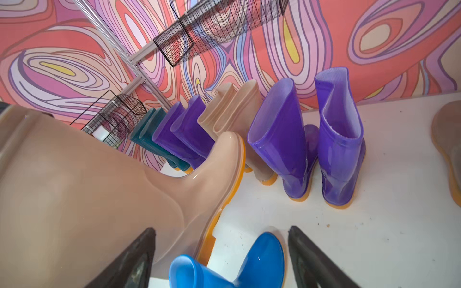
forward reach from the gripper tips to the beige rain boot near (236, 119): 12 in
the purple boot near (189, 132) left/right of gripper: left
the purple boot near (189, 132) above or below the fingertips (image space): above
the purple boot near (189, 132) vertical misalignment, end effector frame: down: 4 in
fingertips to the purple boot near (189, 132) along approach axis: 16 in
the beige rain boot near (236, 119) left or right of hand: right
